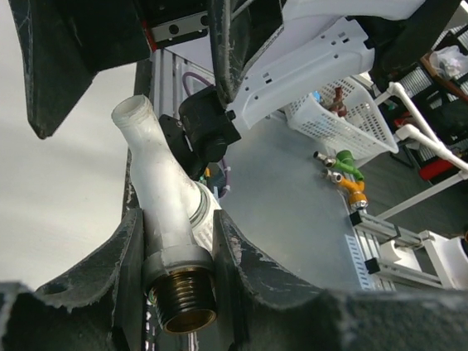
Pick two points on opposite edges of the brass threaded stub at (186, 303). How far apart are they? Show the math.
Physical size: about 2.0 cm
Endpoints: (177, 272), (194, 331)
Apparent size = sqrt((194 - 177)^2 + (331 - 272)^2) = 61 px
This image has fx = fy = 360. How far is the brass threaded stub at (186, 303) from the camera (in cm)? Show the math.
Distance from the camera = focal length * physical size / apparent size = 360 * 2.0 / 61 = 11.8 cm
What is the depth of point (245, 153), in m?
0.72
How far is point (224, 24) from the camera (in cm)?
13.7
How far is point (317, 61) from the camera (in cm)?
44.7
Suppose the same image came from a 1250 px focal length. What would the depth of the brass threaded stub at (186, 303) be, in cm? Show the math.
Distance from the camera = focal length * physical size / apparent size = 1250 * 2.0 / 61 = 41.0 cm
